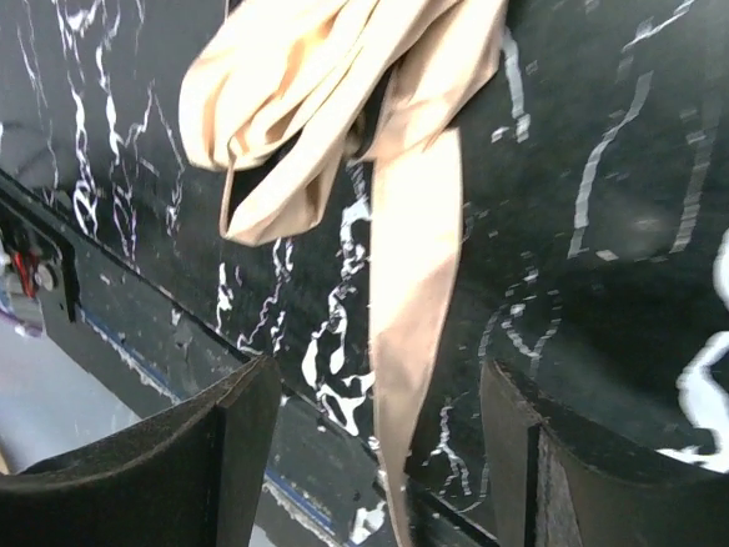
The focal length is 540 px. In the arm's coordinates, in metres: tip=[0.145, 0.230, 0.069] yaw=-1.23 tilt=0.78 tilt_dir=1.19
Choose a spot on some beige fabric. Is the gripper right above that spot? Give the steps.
Beige fabric: at (296, 59)
Spot straight below the gripper: (479, 303)
Gap right in the picture ≈ -0.042 m
Gap up in the picture ≈ 0.079 m
Picture right, in the arm's axes = (cos(yaw), sin(yaw)) = (cos(-1.23), sin(-1.23)) = (0.334, -0.942)
Picture up, in the arm's axes = (-sin(yaw), cos(yaw)) = (0.942, 0.334)
Move = gap right · picture right + gap up · picture up = -0.042 · (0.334, -0.942) + 0.079 · (0.942, 0.334) = (0.060, 0.066) m
Target = tip + move = (0.145, 0.230) + (0.060, 0.066) = (0.205, 0.296) m
Distance to move = √(0.060² + 0.066²) = 0.089 m
Lined up (within 0.02 m)? 0.089 ≥ 0.02, so no
